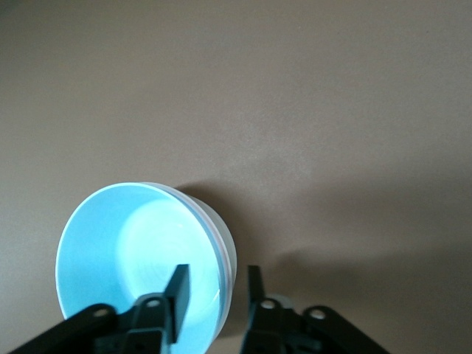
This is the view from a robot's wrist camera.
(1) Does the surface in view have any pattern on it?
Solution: No, it looks plain and greyish-brown, with only soft shadows across it.
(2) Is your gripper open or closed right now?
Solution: It's open.
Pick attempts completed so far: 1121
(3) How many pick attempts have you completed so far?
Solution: I have completed 1121 pick attempts so far.
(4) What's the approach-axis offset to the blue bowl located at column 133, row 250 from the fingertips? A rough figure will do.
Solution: 0.06 m
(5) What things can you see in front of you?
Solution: I can see a light blue cup or set of nested cups on a plain greyish-brown surface, plus my black gripper fingers.
